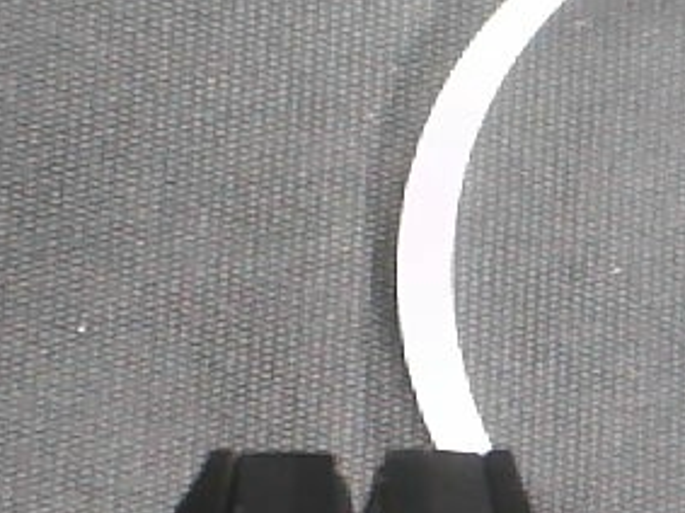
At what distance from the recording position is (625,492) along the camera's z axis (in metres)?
0.252

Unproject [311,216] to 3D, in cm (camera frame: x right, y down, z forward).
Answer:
(-0.6, -0.8, 24.1)

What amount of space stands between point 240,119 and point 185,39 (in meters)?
0.019

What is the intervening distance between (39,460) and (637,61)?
146mm

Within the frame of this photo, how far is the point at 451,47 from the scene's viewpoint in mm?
244

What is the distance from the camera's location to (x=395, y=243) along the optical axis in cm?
24.3

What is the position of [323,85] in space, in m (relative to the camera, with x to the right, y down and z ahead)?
(-0.004, -0.035, 0.240)

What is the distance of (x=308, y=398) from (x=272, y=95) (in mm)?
61

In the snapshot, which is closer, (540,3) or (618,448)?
(540,3)

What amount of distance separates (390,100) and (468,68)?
0.066 ft

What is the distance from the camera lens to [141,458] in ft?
0.783

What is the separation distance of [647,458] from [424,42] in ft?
0.322

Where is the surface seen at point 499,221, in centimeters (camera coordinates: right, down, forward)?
(3.2, -0.7, 24.6)

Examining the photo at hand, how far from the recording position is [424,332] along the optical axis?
237 mm

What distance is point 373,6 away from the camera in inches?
9.49

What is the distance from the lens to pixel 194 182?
0.238 metres

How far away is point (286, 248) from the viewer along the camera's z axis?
0.791 ft

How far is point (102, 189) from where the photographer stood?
236 mm

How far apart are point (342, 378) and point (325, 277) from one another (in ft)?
0.068
